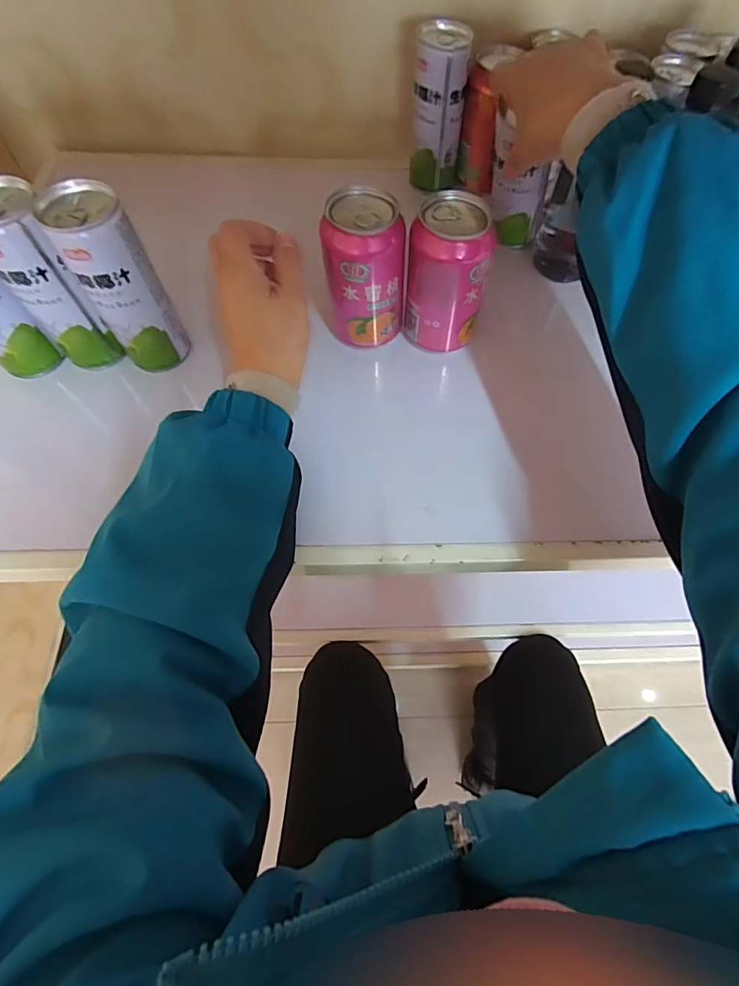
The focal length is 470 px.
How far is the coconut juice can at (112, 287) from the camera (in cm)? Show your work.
Edges: (58, 181), (177, 365)
Physical size: about 16.7 cm
Size in the image = sqrt((177 - 58)^2 + (365 - 181)^2) = 219 px
Depth = focal length * physical size / size in the image = 470 * 16.7 / 219 = 35.8 cm
